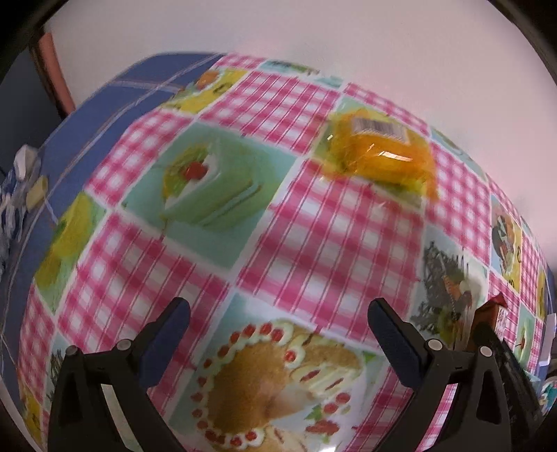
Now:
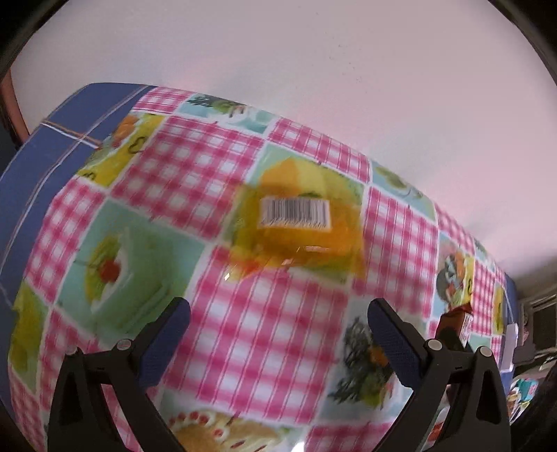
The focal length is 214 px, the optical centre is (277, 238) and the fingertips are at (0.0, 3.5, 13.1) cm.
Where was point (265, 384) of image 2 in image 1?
[352, 293]
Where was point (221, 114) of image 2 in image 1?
[300, 72]
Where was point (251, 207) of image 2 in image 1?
[338, 130]
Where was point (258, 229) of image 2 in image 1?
[352, 136]
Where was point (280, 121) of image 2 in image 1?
[350, 83]
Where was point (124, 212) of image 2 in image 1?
[213, 130]
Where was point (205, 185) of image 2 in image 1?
[293, 117]
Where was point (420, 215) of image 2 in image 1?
[473, 173]
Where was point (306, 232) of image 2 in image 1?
[391, 143]
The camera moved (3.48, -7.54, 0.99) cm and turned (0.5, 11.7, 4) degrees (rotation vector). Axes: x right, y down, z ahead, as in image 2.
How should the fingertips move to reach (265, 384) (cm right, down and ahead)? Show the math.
In image 1: (352, 293)
Lens distortion: too large to triangulate
Estimated depth ≈ 13.6 cm
Right of the camera ≈ -0.9 cm
Down from the camera ≈ 11.2 cm
Offset = (right, down, depth) - fingertips = (-0.9, 11.2, 13.6) - (0.0, 3.5, 13.1) = (-0.9, 7.7, 0.5) cm
Is that point where the fingertips would close? no
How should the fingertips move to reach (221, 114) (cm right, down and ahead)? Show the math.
In image 1: (300, 72)
Lens distortion: too large to triangulate
Estimated depth ≈ 21.8 cm
Right of the camera ≈ -6.7 cm
Down from the camera ≈ -14.9 cm
Offset = (right, down, depth) - fingertips = (-6.7, -14.9, 21.8) - (0.0, 3.5, 13.1) = (-6.7, -18.4, 8.7) cm
Is that point where the fingertips would close? no
